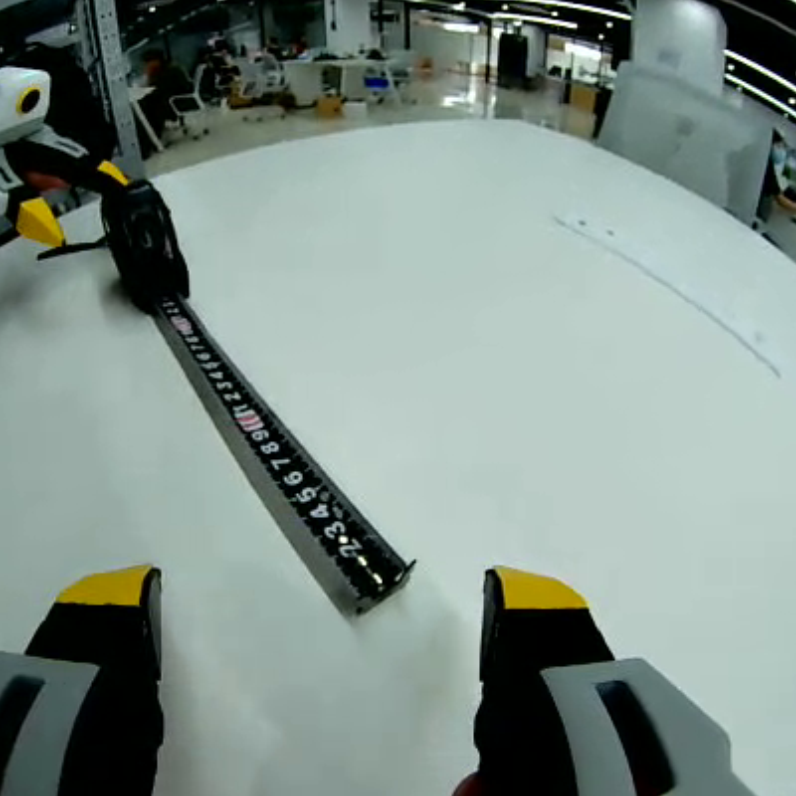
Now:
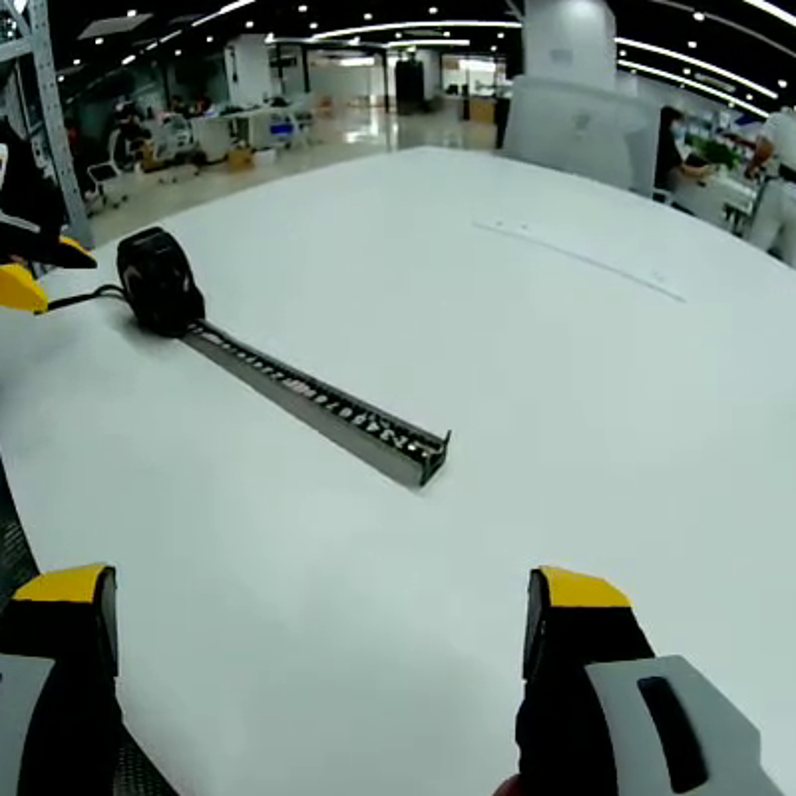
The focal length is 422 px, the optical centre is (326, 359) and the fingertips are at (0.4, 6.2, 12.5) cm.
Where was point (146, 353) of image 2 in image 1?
[111, 322]
